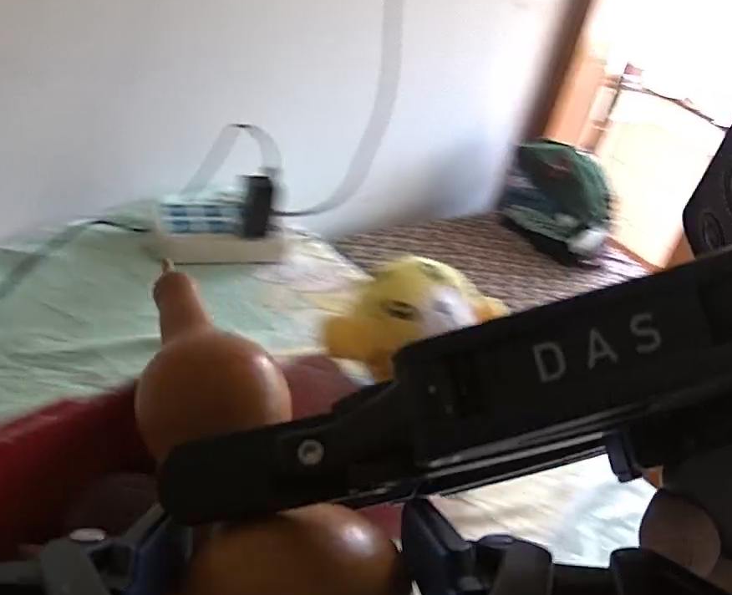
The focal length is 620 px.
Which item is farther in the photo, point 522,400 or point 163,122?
point 163,122

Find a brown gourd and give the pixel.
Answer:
[210,397]

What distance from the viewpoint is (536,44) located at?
1307 mm

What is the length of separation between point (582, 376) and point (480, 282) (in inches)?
45.30

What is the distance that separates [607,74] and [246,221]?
1348 millimetres

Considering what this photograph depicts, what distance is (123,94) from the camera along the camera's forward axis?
2.216 ft

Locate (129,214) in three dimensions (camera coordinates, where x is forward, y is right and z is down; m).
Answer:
(0.777, -0.310, -0.115)

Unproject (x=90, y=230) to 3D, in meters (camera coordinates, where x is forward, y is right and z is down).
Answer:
(0.738, -0.348, -0.092)

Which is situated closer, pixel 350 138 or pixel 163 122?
pixel 163 122

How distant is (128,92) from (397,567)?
0.701m

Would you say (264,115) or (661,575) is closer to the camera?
(661,575)

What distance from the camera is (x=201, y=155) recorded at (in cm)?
82.1

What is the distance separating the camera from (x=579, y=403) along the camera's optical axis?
0.077 meters

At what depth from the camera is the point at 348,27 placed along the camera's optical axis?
2.935 feet

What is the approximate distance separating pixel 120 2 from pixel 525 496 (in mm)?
685

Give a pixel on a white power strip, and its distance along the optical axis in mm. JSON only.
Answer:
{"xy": [210, 229], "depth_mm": 787}

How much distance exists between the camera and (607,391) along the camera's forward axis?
3.00 inches

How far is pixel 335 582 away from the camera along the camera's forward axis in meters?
0.108

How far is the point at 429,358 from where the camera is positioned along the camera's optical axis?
0.272 feet
